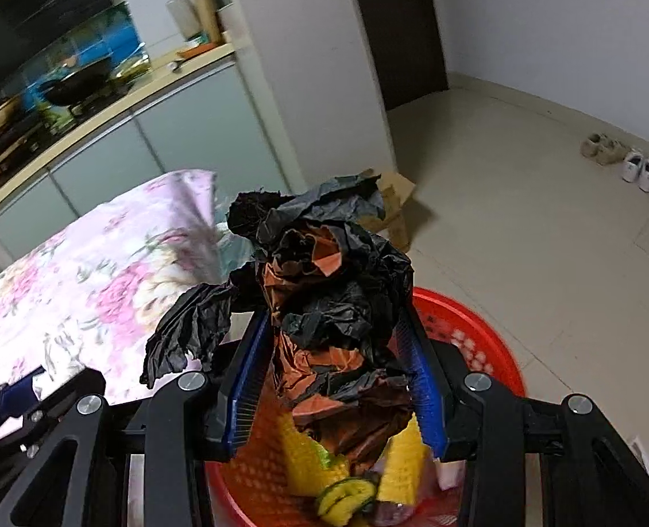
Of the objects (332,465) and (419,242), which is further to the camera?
(419,242)

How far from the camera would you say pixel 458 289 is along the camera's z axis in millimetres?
1017

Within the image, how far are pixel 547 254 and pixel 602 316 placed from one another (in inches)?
11.50

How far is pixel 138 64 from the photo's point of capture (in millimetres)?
1226

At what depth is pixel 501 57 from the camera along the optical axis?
1.56 metres

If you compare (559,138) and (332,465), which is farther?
(559,138)

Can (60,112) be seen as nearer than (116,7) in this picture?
No

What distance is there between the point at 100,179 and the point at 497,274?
1323 millimetres

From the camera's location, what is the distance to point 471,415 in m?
0.07

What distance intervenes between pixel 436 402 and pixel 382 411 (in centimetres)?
3.0

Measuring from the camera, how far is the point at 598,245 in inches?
36.22

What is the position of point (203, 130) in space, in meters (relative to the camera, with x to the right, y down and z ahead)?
(-0.407, -0.435, 1.070)

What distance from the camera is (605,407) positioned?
61.7 centimetres

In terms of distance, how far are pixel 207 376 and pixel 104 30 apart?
1.72 m

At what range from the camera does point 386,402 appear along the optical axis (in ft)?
0.32

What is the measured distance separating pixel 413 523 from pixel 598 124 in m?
1.83

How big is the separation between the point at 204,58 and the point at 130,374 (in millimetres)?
1024

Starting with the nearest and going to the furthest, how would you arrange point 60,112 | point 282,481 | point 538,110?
1. point 282,481
2. point 60,112
3. point 538,110

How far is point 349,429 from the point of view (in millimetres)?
97

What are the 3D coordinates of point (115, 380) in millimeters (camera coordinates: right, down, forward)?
(-173, 101, 245)

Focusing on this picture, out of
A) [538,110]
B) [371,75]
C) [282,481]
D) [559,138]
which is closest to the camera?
[282,481]

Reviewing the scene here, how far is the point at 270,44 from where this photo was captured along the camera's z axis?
766mm

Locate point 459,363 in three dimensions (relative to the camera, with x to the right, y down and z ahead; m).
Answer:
(0.034, 0.026, 0.082)
